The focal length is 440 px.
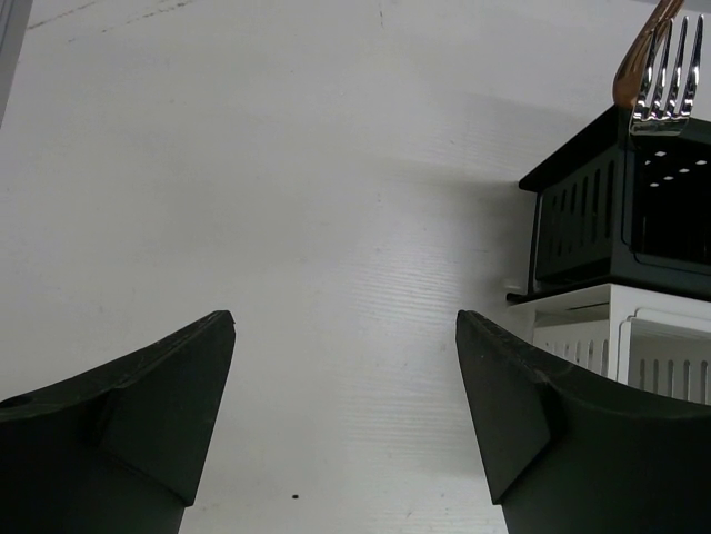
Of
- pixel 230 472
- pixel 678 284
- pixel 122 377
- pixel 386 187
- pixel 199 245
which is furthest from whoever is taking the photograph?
pixel 386 187

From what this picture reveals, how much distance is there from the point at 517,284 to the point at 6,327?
0.394 meters

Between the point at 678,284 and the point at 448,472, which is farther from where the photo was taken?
the point at 448,472

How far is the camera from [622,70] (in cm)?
22.5

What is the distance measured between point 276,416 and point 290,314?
0.077m

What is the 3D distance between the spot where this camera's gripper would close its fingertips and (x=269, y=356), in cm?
19.8

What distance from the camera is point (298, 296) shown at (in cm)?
34.1

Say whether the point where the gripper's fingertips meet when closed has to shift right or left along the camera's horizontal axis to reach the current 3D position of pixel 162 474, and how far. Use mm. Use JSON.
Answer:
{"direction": "left", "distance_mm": 38}

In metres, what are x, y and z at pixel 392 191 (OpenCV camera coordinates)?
(0.028, -0.068, 0.364)

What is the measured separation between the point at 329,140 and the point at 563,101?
221 mm

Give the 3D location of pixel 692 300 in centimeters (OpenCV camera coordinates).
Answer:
(18.2, 1.5, 23.5)

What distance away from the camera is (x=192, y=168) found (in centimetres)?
35.0

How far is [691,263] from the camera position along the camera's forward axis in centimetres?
23.6

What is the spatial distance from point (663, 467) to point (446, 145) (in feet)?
1.159

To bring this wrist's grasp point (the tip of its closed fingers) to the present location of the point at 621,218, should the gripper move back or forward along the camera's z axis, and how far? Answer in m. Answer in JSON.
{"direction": "forward", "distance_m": 0.090}

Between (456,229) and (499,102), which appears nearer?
(456,229)

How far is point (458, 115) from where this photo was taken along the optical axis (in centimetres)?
38.3

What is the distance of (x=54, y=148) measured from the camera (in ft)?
1.119

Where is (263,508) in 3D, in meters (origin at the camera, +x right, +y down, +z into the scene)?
(-0.069, 0.171, 0.313)

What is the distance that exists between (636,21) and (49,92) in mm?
537

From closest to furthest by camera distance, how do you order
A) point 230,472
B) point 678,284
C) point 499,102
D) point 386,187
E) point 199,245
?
point 678,284 → point 230,472 → point 199,245 → point 386,187 → point 499,102

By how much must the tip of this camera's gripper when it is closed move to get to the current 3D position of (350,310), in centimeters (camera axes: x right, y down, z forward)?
(-0.1, 1.3, 19.4)

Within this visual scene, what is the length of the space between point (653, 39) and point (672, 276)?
0.400 feet

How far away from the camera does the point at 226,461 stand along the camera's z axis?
315mm

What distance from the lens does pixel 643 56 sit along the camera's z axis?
0.709ft

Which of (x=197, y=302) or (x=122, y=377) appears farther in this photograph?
(x=197, y=302)

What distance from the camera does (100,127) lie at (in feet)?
1.141
